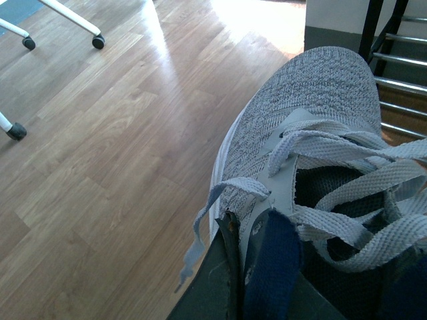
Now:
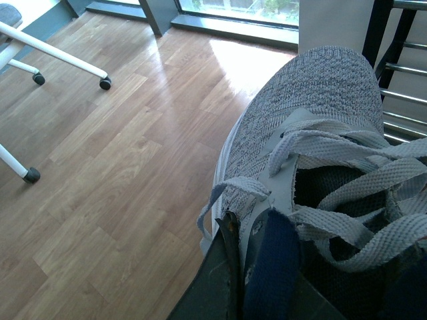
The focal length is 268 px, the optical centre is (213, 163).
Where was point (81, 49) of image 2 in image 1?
hidden
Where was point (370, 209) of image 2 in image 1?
on the gripper
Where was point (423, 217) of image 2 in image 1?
on the gripper
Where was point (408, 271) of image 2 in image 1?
on the gripper
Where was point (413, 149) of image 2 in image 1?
on the gripper
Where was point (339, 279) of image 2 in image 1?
on the gripper
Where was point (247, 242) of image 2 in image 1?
on the gripper
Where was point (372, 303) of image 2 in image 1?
on the gripper
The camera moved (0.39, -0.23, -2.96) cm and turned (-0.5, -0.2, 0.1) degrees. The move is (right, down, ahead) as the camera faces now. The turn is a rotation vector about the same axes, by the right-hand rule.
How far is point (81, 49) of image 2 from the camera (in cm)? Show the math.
In image 1: hidden, so can't triangulate
Depth by eye ≈ 160.0 cm
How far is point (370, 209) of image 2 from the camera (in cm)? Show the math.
In image 1: it moves with the camera, so can't triangulate
Depth by eye ≈ 9.2 cm
